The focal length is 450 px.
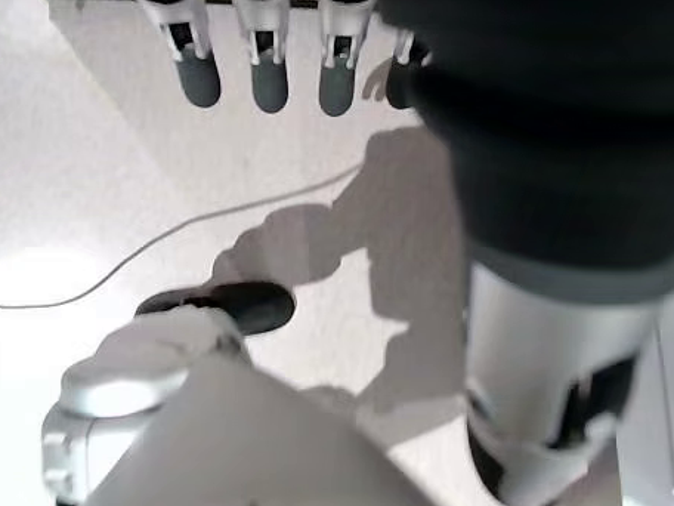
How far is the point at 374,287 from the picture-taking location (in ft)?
1.922

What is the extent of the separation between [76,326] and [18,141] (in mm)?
220

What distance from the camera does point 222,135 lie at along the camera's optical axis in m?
0.559

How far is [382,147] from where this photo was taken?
600 mm

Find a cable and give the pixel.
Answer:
(15, 307)

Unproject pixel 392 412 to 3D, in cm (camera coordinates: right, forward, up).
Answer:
(6.8, 57.8, -20.0)

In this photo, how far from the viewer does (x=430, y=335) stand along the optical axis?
1.942 feet

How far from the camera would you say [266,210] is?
564 mm

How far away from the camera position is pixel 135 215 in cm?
52.1

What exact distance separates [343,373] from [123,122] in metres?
0.407

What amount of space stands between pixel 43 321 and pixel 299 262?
29.7 cm

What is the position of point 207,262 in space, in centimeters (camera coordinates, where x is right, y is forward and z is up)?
(-15.8, 53.8, -1.1)

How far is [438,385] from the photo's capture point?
0.589m

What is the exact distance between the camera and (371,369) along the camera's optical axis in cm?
57.7

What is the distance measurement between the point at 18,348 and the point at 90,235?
5.61 inches
